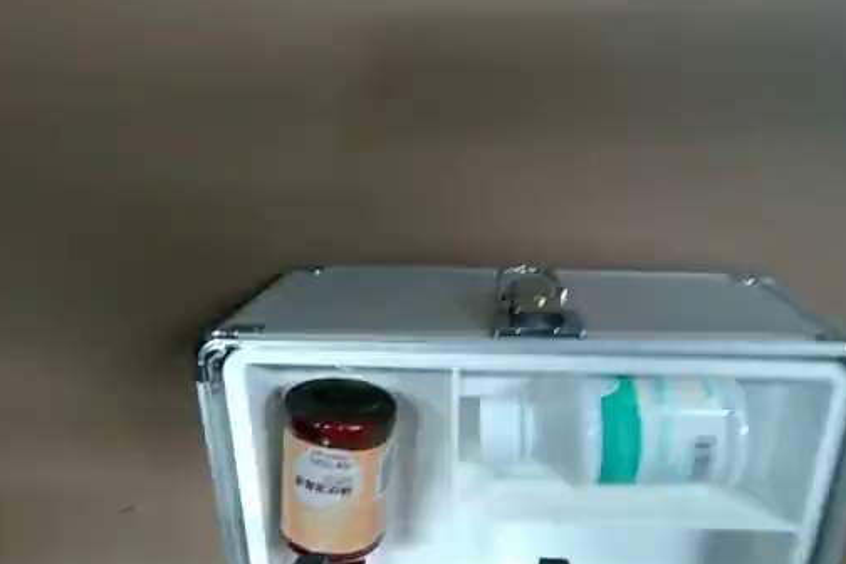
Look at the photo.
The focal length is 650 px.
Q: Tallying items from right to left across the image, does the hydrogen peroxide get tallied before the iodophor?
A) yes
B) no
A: A)
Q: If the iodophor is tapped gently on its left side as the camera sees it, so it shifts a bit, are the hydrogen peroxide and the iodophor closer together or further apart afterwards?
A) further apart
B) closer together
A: B)
